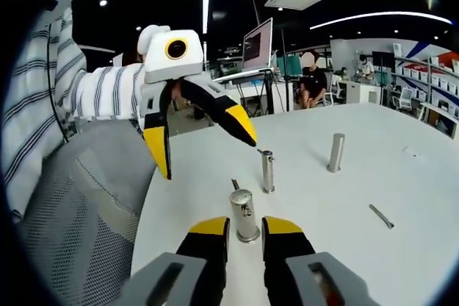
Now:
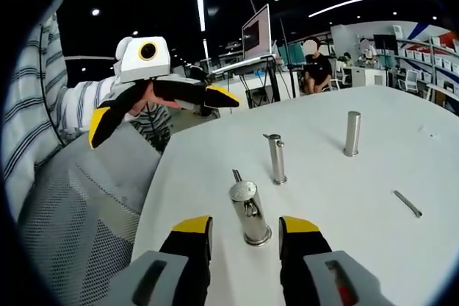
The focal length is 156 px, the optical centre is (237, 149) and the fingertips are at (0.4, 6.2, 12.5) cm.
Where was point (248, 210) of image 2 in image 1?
[244, 211]
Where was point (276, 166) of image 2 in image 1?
[266, 177]
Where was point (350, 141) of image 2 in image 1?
[334, 159]
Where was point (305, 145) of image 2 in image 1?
[293, 159]
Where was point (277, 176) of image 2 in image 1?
[267, 185]
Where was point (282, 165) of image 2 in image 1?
[271, 177]
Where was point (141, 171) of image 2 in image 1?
[138, 171]
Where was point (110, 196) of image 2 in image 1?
[109, 193]
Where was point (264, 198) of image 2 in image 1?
[254, 203]
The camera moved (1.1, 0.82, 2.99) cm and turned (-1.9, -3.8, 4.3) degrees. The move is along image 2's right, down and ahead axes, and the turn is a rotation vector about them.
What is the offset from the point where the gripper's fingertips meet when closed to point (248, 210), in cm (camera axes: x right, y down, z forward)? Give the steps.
Match in image 1: (244, 211)
Lens distortion: small
With the camera's turn undone = (244, 211) rotated by (1.9, 3.8, -4.3) degrees = (259, 204)
Shift in x = 259 - 248 = 11 px
Pixels from centre = 259 - 237 = 22 px
Depth = (focal length × move right - pixels from centre × move ahead) / shift = (156 × 1.1 - 22 × 2.99) / 11 = (171.6 - 65.78) / 11 = 105.82 / 11 = 9.6 cm
Right of the camera ≈ 0.7 cm
Down from the camera ≈ 4.0 cm
From the fingertips = (right, down, depth) - fingertips = (0.7, 4.0, 9.6) - (0.4, 6.2, 12.5) = (0.3, -2.2, -2.9) cm
Between the fingers? no
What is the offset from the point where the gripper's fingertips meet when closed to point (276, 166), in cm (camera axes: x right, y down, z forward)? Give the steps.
Match in image 1: (266, 177)
Lens distortion: small
With the camera's turn undone = (266, 177) rotated by (1.9, 3.8, -4.3) degrees = (279, 169)
Shift in x = 279 - 276 = 3 px, too small to triangulate
Estimated depth ≈ 17.4 cm
Right of the camera = (x - centre x) × depth / focal length = (276 - 237) × 17.4 / 156 = 4.3 cm
Down from the camera = (y - centre y) × depth / focal length = (166 - 149) × 17.4 / 156 = 1.9 cm
From the fingertips = (right, down, depth) - fingertips = (4.3, 1.9, 17.4) - (0.4, 6.2, 12.5) = (3.9, -4.3, 4.9) cm
Between the fingers? no
